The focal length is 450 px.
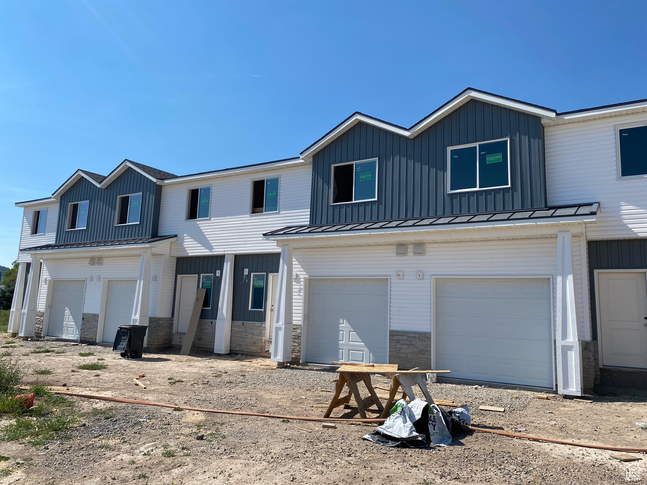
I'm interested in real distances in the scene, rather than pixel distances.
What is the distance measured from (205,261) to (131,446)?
11090 millimetres

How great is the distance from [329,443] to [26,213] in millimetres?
23132

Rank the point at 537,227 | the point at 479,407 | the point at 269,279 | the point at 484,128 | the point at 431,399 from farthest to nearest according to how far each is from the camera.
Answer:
the point at 269,279 → the point at 484,128 → the point at 537,227 → the point at 479,407 → the point at 431,399

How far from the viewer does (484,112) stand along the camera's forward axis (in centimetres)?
1149

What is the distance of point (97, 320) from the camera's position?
699 inches

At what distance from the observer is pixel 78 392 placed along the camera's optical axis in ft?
27.4

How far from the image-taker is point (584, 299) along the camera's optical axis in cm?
970

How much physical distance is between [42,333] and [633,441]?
21.2m

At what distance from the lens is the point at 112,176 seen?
1864 centimetres

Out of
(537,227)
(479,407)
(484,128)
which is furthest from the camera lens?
(484,128)

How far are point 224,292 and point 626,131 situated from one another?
40.0 feet

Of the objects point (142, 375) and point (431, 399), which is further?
point (142, 375)

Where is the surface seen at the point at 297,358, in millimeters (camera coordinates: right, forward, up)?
(-742, 12953, -3337)

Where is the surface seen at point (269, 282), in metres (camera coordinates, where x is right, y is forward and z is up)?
(-1.76, 14.72, -1.32)

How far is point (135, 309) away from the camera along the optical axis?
1596 cm

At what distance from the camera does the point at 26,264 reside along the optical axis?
22062mm

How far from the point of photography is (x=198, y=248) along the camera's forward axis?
16.2 meters

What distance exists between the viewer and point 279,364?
12672mm

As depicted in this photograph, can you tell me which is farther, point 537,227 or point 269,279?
point 269,279

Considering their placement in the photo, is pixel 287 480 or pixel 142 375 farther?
pixel 142 375

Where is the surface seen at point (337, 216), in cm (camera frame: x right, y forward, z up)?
(43, 1332, 77)

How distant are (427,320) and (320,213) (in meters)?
4.60

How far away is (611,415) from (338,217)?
811cm
